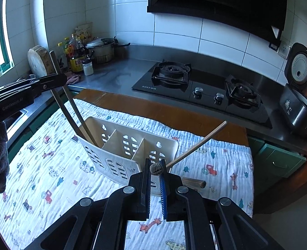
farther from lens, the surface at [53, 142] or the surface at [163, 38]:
The surface at [163, 38]
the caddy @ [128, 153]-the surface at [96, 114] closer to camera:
The caddy @ [128, 153]
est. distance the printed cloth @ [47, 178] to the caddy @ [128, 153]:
26.5 cm
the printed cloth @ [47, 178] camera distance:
29.4 cm
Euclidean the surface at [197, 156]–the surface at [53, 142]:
47.9 cm
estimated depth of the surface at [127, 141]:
28.5 cm
